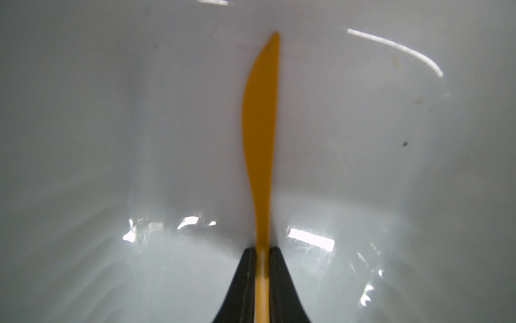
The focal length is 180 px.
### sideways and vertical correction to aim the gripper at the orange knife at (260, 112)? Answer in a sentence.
For a straight-on approach to the orange knife at (260, 112), shift the end effector 0.1 centimetres right and 7.0 centimetres up.

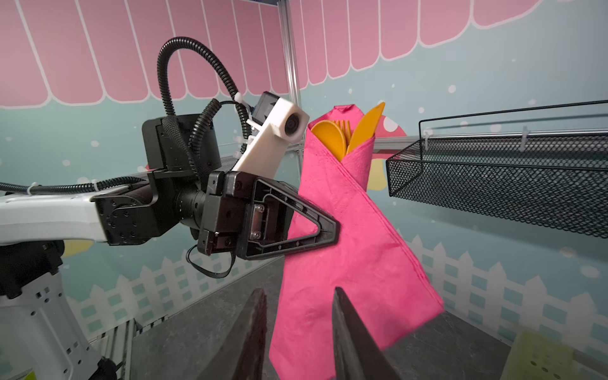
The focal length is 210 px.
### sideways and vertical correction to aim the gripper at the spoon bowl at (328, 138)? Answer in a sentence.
For a straight-on approach to the spoon bowl at (328, 138), shift the end effector 2.6 centimetres right and 4.0 centimetres up.

